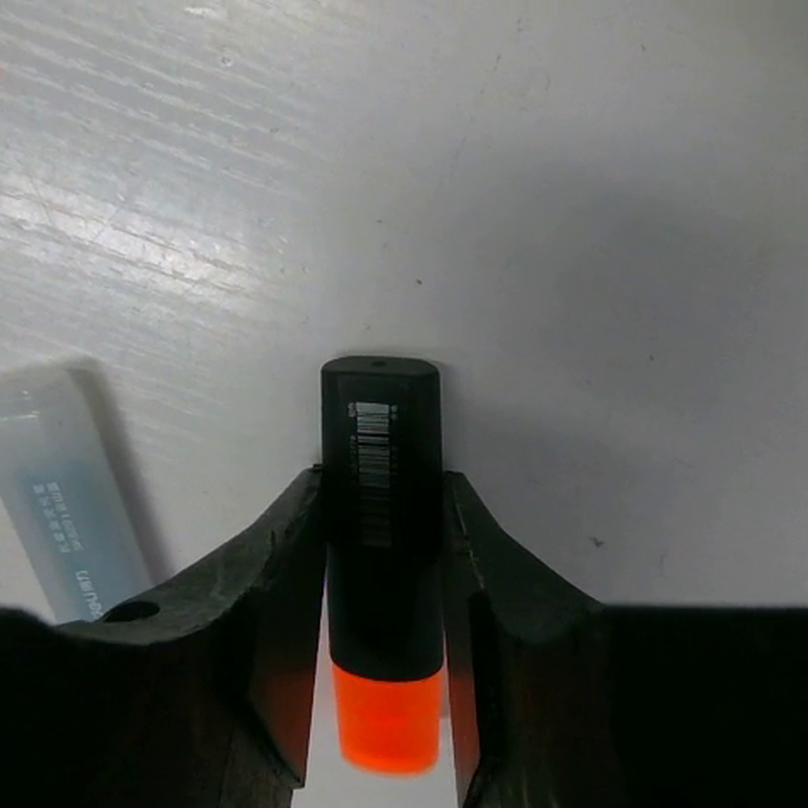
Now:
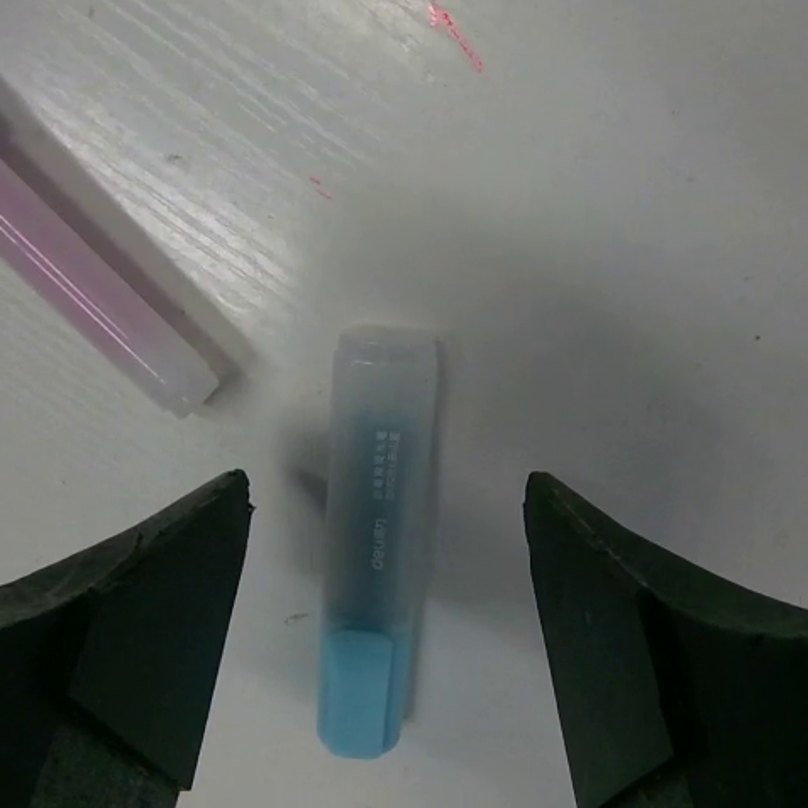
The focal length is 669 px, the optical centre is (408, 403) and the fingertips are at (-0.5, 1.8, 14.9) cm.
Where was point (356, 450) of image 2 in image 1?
[31, 508]
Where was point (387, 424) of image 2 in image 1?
[43, 475]
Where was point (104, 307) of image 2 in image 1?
out of view
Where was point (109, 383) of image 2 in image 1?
out of view
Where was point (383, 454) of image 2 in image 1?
[51, 507]
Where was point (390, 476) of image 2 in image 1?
[69, 527]
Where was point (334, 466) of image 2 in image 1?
[21, 528]
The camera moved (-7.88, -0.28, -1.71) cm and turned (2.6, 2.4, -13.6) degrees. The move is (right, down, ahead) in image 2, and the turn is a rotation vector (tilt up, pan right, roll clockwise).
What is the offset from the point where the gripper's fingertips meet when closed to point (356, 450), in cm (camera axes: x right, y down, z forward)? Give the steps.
In image 1: (31, 508)
Lens distortion: small
With the camera's turn undone = (31, 508) rotated by (-2.6, -2.4, 13.6) degrees = (-27, 444)
Disparity in x = -27 − 356 = -383 px
Pixels from centre = -27 − 408 = -435 px
Depth = (focal length × move right − pixels from centre × move ahead) ÷ disparity = (669 × (-7.88) − (-435) × (-1.71)) ÷ (-383) = (-5271.72 − 743.85) ÷ (-383) = -6015.57 ÷ (-383) = 15.7 cm
Right of the camera = (x − centre x) × depth ÷ focal length = (356 − 408) × 15.7 ÷ 669 = -1.2 cm
Down from the camera = (y − centre y) × depth ÷ focal length = (450 − 403) × 15.7 ÷ 669 = 1.1 cm
From the fingertips = (right, down, depth) − fingertips = (-1.2, 1.1, 15.7) − (-0.5, 1.8, 14.9) = (-0.7, -0.7, 0.8) cm
Between the fingers? maybe
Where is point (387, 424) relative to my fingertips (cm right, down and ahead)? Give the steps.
In image 1: (43, 475)
Lens distortion: small
With the camera's turn undone = (43, 475) rotated by (-2.6, -2.4, 13.6) degrees = (-6, 414)
Disparity in x = -6 − 387 = -393 px
Pixels from centre = -6 − 408 = -414 px
Depth = (focal length × move right − pixels from centre × move ahead) ÷ disparity = (669 × (-7.88) − (-414) × (-1.71)) ÷ (-393) = (-5271.72 − 707.94) ÷ (-393) = -5979.66 ÷ (-393) = 15.2 cm
Right of the camera = (x − centre x) × depth ÷ focal length = (387 − 408) × 15.2 ÷ 669 = -0.5 cm
Down from the camera = (y − centre y) × depth ÷ focal length = (424 − 403) × 15.2 ÷ 669 = 0.5 cm
From the fingertips = (right, down, depth) − fingertips = (-0.5, 0.5, 15.2) − (-0.5, 1.8, 14.9) = (0.0, -1.3, 0.3) cm
Between the fingers? maybe
